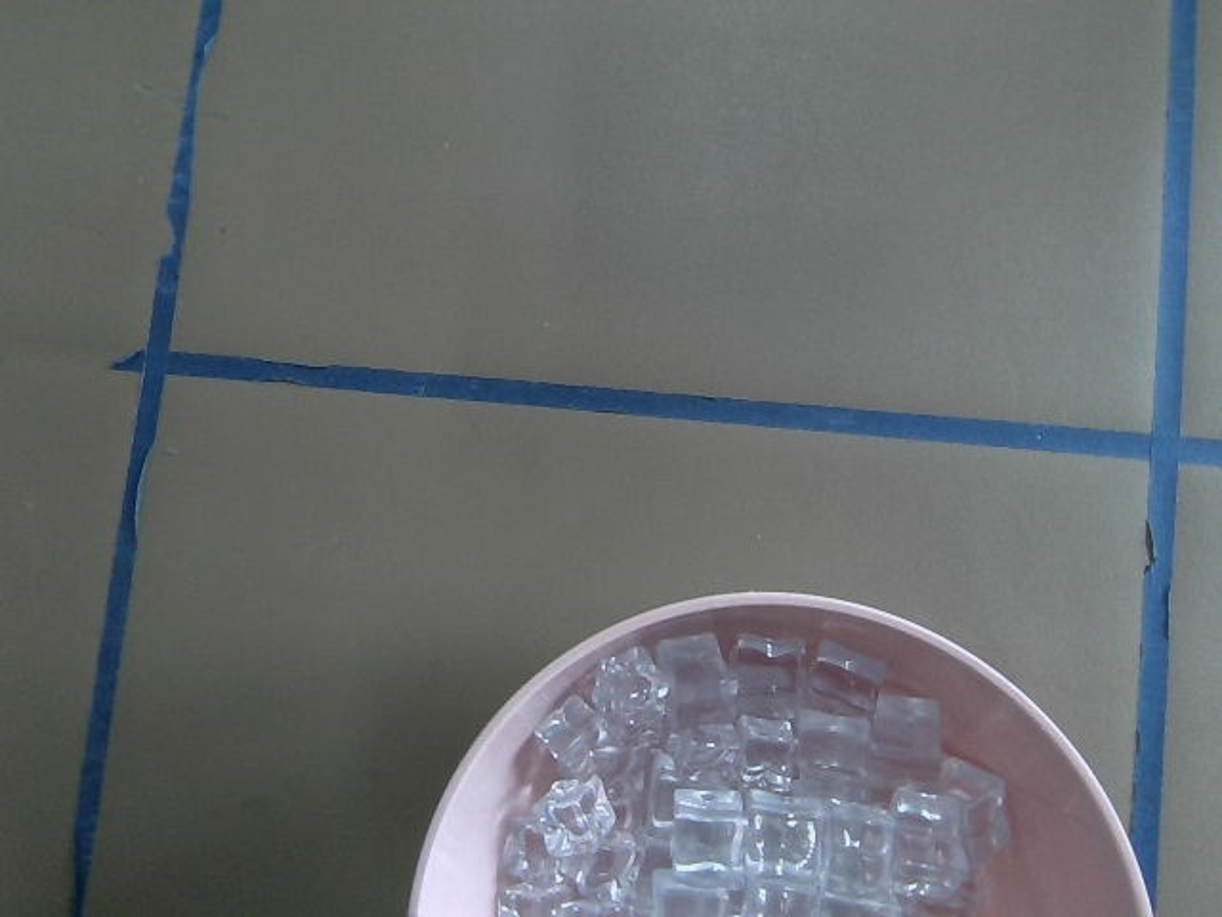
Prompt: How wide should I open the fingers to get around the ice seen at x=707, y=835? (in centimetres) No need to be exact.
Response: I'd estimate 2 cm.

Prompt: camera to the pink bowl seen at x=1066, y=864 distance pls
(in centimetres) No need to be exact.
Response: The camera is 26 cm from the pink bowl seen at x=1066, y=864.

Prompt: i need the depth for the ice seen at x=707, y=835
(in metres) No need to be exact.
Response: Somewhere near 0.29 m.

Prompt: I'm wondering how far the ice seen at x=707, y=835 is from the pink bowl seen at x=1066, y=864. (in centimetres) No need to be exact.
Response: I get 11 cm.

